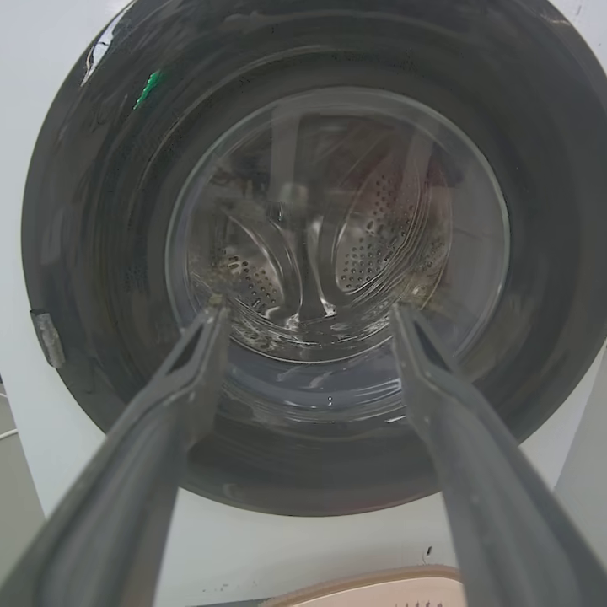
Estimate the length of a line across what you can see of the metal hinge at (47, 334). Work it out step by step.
True span ≈ 4.7 cm
Edges: (40, 312), (58, 368)
Span in the image = √((58 - 40)² + (368 - 312)²) = 59 px
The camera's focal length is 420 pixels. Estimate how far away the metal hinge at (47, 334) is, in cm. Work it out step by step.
Depth = focal length × true span / span in the image = 420 × 4.7 / 59 = 33.5 cm
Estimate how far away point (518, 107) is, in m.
0.302
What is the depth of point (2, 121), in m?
0.289
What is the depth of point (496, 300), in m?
0.391
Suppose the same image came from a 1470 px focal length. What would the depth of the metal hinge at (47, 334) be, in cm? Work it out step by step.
Depth = focal length × true span / span in the image = 1470 × 4.7 / 59 = 117.1 cm
